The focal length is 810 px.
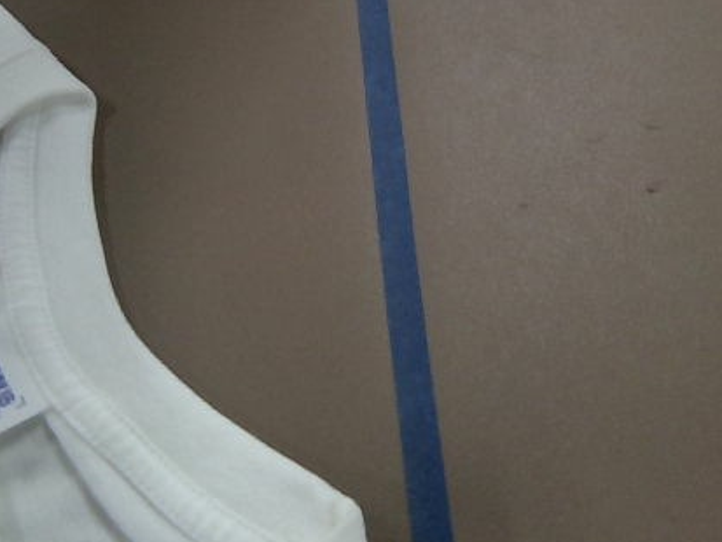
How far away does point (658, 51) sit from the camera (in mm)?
255

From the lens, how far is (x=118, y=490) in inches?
7.88

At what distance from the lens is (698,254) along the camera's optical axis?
230 mm

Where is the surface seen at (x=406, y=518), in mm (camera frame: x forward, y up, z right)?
(202, -60, 11)

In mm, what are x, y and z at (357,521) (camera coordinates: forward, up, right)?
(196, -59, -1)

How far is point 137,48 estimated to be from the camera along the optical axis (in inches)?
9.91

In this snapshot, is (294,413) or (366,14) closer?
(294,413)

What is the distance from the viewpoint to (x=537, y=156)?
240 millimetres

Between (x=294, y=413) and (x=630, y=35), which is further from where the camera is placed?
(x=630, y=35)

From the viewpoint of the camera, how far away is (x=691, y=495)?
0.677ft

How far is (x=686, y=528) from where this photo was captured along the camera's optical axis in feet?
0.67

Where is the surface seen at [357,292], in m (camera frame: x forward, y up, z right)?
(0.223, -0.006, -0.001)

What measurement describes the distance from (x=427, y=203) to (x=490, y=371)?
0.167 feet

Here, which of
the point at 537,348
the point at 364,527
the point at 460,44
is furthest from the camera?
the point at 460,44

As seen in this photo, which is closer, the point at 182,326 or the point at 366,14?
the point at 182,326

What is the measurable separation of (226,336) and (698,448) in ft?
0.40

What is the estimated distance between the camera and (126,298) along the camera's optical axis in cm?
22.2

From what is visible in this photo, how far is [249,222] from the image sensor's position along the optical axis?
230mm

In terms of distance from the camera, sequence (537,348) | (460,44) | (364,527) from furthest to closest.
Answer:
(460,44) → (537,348) → (364,527)

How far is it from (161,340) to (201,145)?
0.199ft

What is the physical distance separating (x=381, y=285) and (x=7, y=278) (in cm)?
10.3

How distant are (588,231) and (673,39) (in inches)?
2.95

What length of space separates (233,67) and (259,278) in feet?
0.24
